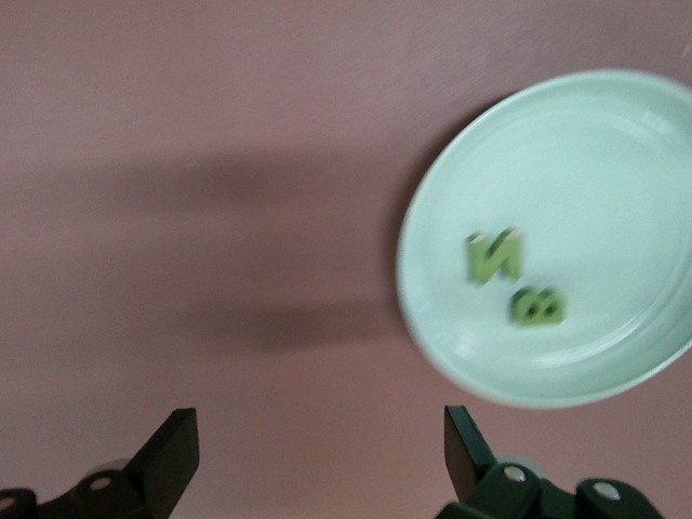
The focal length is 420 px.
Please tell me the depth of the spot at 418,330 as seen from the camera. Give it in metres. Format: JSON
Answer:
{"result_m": 0.256}
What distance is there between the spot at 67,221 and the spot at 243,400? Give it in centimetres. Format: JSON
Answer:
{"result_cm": 16.4}
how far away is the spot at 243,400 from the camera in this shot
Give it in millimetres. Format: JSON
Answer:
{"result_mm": 298}
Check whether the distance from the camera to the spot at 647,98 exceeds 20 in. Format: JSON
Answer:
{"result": false}
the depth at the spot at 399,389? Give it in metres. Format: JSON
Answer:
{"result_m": 0.296}
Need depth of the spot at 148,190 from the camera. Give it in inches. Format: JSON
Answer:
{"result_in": 9.8}
